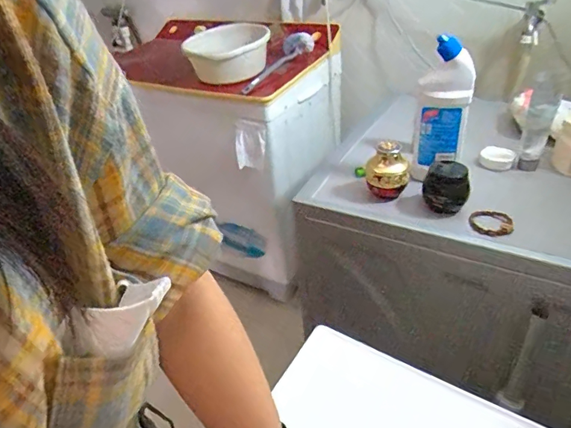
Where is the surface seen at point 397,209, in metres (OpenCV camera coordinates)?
(0.186, -0.009, 0.719)

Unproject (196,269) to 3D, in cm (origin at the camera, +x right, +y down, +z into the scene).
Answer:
(-6.3, 3.9, 30.0)

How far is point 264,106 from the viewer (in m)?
1.126

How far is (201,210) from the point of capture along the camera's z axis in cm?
30.6

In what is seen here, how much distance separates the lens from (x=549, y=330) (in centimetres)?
63.7

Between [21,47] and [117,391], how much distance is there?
180 millimetres

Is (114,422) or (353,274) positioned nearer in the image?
(114,422)

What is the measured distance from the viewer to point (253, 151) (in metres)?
1.223

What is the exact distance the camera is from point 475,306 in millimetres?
682

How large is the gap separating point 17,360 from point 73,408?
0.066 meters

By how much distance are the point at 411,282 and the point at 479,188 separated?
245 mm

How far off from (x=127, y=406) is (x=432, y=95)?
65.6 cm

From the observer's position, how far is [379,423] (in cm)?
57.3

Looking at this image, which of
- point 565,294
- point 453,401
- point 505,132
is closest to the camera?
point 453,401

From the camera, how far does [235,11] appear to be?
5.205ft

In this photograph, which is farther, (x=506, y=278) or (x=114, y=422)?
(x=506, y=278)

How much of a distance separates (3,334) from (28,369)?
2.2 cm

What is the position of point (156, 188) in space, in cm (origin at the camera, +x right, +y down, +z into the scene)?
(-8.8, -1.8, 28.7)

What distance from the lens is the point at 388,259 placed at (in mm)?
718

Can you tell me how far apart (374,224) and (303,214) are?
0.132 m

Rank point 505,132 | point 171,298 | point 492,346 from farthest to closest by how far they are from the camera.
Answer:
point 505,132
point 492,346
point 171,298

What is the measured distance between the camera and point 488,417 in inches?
19.68

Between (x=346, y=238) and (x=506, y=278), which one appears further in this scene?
(x=346, y=238)
